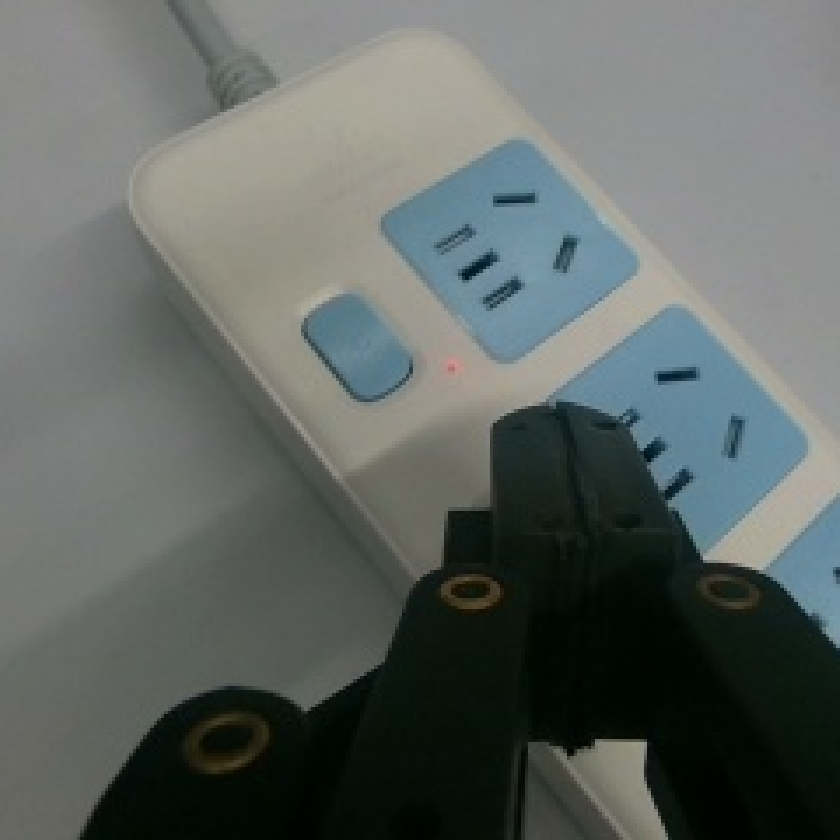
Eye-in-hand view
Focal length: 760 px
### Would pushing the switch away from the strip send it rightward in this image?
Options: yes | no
no

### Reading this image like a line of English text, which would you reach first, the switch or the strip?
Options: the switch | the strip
the switch

